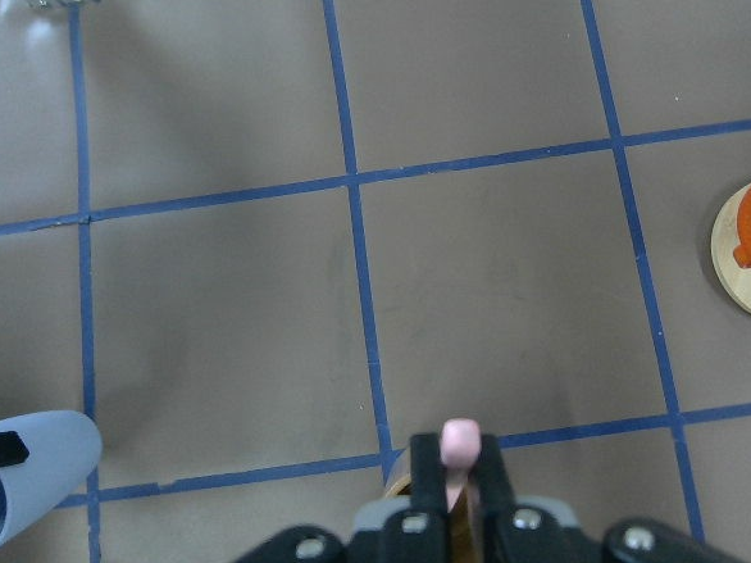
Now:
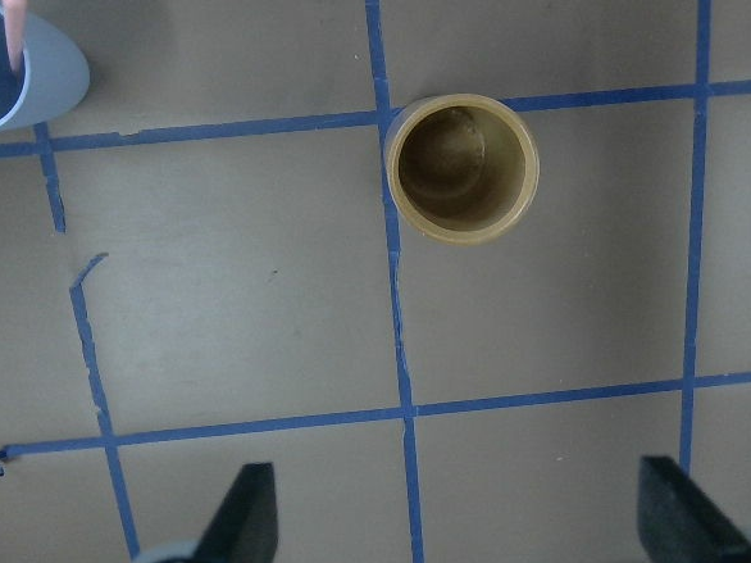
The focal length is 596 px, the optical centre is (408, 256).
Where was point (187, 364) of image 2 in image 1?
out of view
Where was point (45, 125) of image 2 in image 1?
[96, 476]
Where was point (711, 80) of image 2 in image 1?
[682, 409]
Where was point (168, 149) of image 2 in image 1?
[197, 496]
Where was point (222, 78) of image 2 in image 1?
[248, 432]
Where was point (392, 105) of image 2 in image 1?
[394, 448]
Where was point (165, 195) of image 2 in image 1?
[191, 540]
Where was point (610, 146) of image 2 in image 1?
[599, 476]
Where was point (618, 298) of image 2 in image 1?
out of view
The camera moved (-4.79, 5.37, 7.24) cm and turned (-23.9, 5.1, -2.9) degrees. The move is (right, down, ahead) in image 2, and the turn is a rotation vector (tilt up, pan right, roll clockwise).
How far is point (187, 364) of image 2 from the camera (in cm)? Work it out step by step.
Same point in image 1: out of view, so can't triangulate
Depth by eye ≈ 47.6 cm
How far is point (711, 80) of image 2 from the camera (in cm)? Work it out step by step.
Same point in image 1: (682, 409)
Lens distortion: small
With the camera's turn undone = (682, 409) rotated by (23.9, -5.1, 2.9) degrees = (613, 167)
Disparity in x = 613 − 711 = -98 px
Pixels from centre = 613 − 408 = 205 px
Depth = (focal length × move right − pixels from centre × move ahead) ÷ disparity = (596 × (-4.79) − 205 × 7.24) ÷ (-98) = (-2854.84 − 1484.2) ÷ (-98) = -4339.04 ÷ (-98) = 44.3 cm
